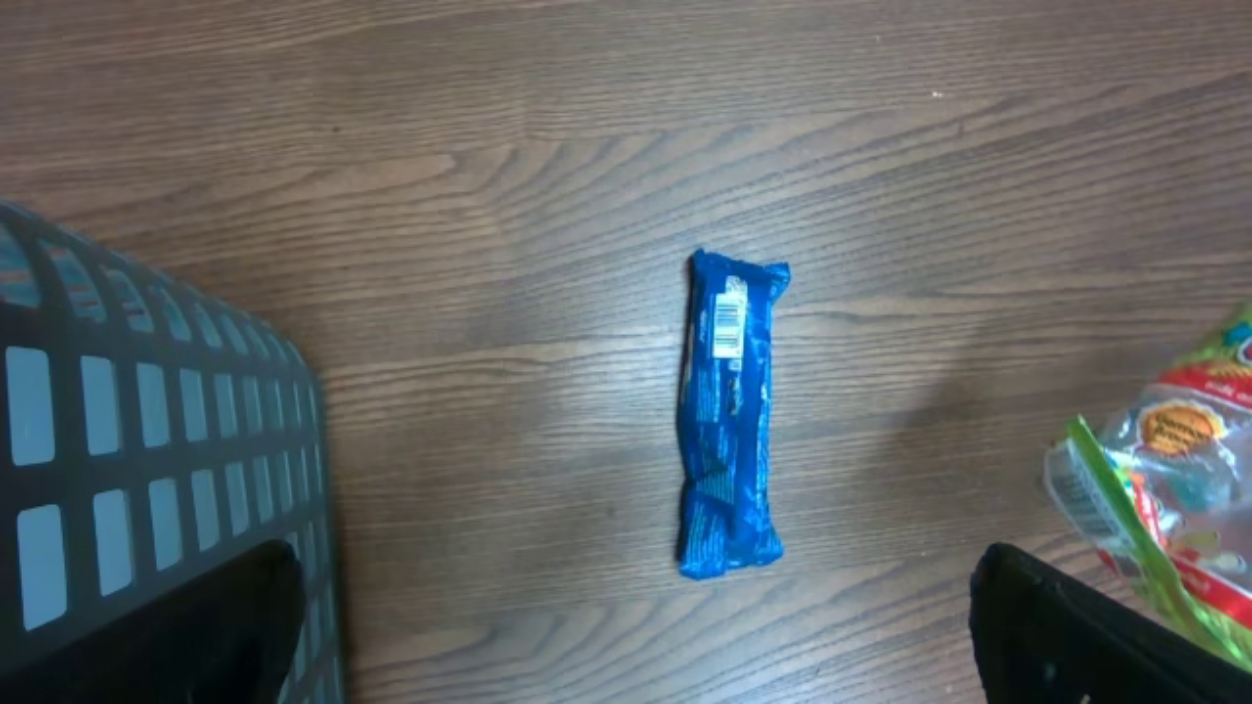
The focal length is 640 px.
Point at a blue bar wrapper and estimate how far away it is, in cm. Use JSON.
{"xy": [728, 538], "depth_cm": 36.7}
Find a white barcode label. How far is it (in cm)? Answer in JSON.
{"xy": [728, 302], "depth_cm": 37.0}
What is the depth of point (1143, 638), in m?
0.066
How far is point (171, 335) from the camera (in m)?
0.210
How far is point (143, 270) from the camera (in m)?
0.221
